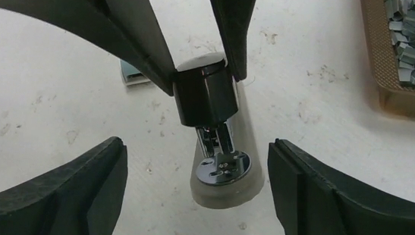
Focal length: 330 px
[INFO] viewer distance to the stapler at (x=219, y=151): 0.157 m
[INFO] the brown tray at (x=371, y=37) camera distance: 0.263 m
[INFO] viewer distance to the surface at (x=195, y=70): 0.142 m
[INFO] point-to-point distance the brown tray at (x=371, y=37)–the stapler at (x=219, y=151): 0.184 m
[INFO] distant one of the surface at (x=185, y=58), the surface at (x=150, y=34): The surface at (x=185, y=58)
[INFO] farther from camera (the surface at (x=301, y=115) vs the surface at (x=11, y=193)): The surface at (x=301, y=115)
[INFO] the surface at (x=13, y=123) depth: 0.280 m
